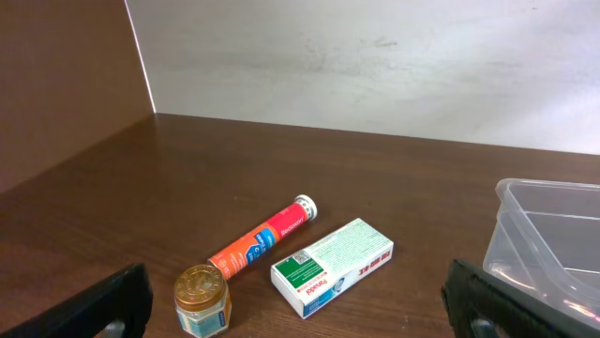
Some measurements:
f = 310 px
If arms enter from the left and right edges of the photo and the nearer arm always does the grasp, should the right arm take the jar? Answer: no
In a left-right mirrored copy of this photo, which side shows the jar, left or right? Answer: right
